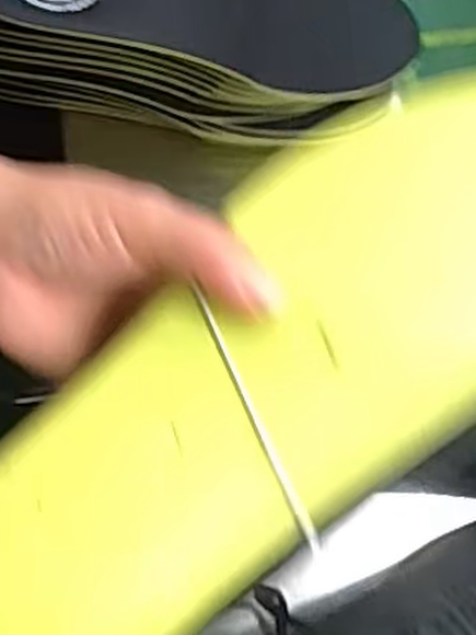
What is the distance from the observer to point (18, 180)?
0.931 ft

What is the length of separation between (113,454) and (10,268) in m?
0.068

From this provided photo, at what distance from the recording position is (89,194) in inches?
10.84

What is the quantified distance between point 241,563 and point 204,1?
1.080 ft

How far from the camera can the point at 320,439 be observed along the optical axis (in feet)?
0.871

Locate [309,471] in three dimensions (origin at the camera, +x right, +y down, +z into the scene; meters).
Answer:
(0.021, 0.044, 0.267)

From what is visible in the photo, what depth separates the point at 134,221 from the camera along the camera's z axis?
0.878 ft

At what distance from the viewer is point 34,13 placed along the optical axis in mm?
433

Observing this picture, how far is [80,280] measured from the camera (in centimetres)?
27.6

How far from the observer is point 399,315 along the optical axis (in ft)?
0.884

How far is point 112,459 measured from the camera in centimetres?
25.2

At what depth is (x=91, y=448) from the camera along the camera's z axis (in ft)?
0.828

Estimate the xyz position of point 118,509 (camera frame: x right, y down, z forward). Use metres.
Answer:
(-0.033, 0.051, 0.248)

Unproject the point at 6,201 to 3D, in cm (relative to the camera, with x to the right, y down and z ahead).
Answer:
(-7.6, -3.9, 28.0)
